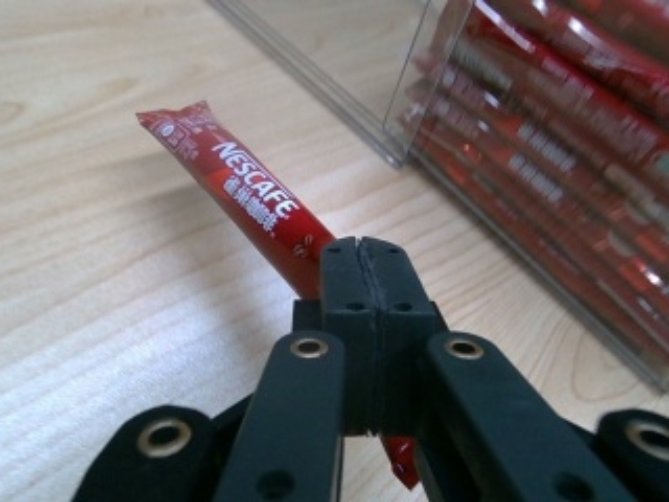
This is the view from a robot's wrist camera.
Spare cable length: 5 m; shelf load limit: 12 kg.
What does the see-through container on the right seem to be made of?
It seems to be made of clear plastic.

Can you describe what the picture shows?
A black gripper is closed on a red Nescafe stick packet above a light wood-grain surface, next to a clear container holding more red packets.

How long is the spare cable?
The spare cable is 5 m long.

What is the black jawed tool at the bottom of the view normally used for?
It is used for gripping and picking up objects.

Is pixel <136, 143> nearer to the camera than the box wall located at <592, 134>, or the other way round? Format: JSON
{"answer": "box wall located at <592, 134>"}

